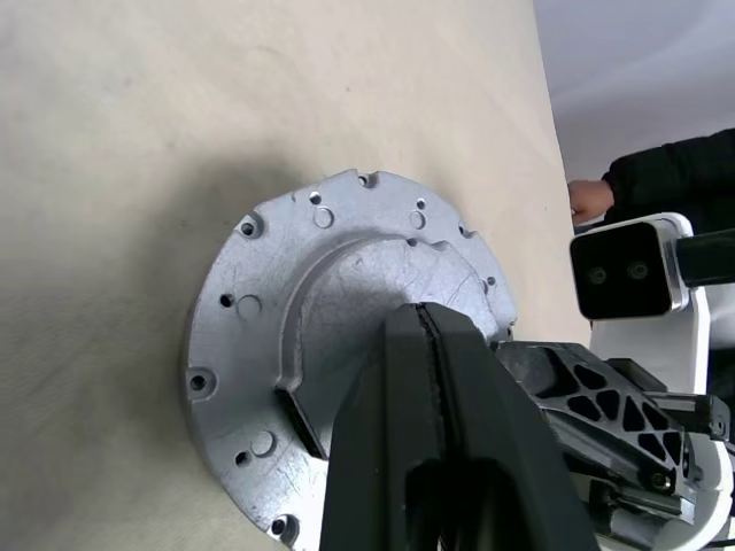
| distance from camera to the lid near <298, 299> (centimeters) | 10.5 |
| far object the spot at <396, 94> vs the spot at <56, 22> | spot at <396, 94> |
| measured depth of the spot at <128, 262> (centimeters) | 10.8 |
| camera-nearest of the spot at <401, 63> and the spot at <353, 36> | spot at <353, 36> |
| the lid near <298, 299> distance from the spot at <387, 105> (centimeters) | 14.9 |
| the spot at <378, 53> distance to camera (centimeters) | 22.3 |
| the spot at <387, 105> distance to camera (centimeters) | 22.1 |
